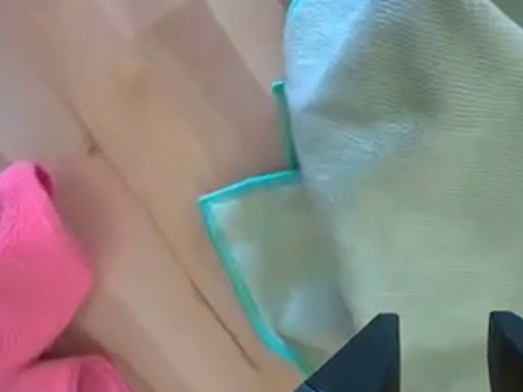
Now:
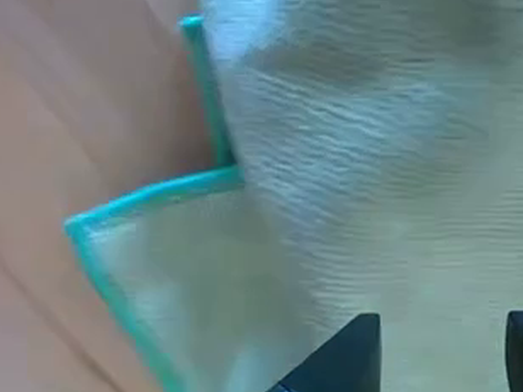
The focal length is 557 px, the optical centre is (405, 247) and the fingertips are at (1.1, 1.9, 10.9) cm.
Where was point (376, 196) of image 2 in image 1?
[378, 191]
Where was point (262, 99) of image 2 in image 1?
[312, 130]
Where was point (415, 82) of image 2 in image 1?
[393, 123]
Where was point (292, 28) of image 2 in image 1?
[328, 92]
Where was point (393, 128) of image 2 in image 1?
[383, 148]
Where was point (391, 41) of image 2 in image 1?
[379, 102]
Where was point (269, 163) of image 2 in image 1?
[315, 167]
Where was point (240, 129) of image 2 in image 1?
[301, 147]
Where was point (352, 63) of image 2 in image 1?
[359, 113]
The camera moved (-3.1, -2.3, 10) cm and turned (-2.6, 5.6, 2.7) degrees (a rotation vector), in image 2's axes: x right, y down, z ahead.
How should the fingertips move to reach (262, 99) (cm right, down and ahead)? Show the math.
Same point in image 1: (312, 130)
Lens distortion: small, but the point shifts too little to triangulate reliably
Depth by eye ≈ 12.7 cm
Right of the camera = (x - centre x) * depth / focal length = (262 - 405) * 12.7 / 557 = -3.3 cm
Down from the camera = (y - centre y) * depth / focal length = (99 - 247) * 12.7 / 557 = -3.4 cm
From the fingertips = (right, down, depth) - fingertips = (-3.3, -3.4, 12.7) - (1.1, 1.9, 10.9) = (-4.4, -5.3, 1.8) cm
Between the fingers? no
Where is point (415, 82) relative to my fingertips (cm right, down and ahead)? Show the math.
Same point in image 1: (393, 123)
Lens distortion: small
Corrected for the turn = (393, 123) rotated by (2.6, -5.6, -2.7) degrees = (331, 97)
Shift in x = 331 - 415 = -84 px
Pixels from centre = 331 - 405 = -74 px
Depth = (focal length * move right - pixels from centre * move ahead) / shift = (557 * (-3.1) - (-74) * 10) / (-84) = (-1726.7 - (-740)) / (-84) = -986.7 / (-84) = 11.7 cm
Right of the camera = (x - centre x) * depth / focal length = (415 - 405) * 11.7 / 557 = 0.2 cm
Down from the camera = (y - centre y) * depth / focal length = (82 - 247) * 11.7 / 557 = -3.5 cm
From the fingertips = (right, down, depth) - fingertips = (0.2, -3.5, 11.7) - (1.1, 1.9, 10.9) = (-0.9, -5.4, 0.8) cm
Between the fingers? no
